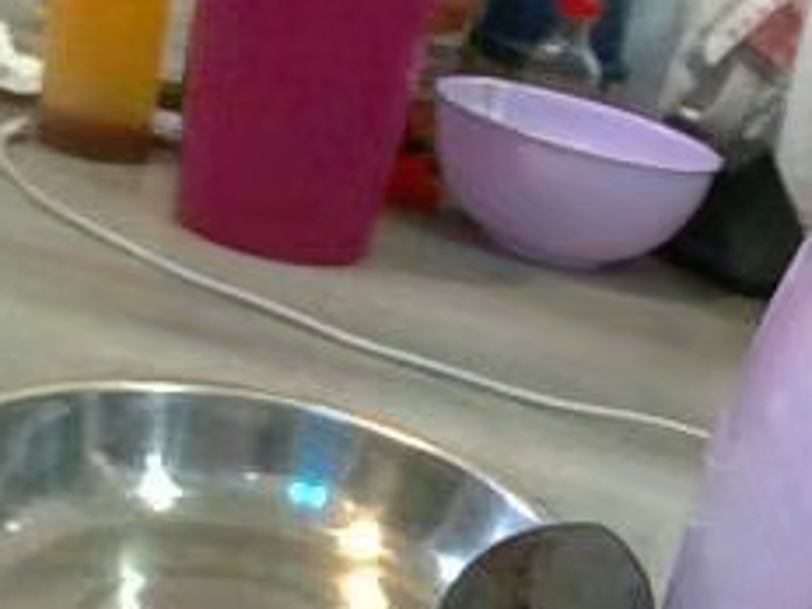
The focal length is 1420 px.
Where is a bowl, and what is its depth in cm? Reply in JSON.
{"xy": [568, 180], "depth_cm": 64.4}
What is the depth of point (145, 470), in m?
0.34
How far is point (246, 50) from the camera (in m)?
0.56
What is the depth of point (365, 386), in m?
0.48
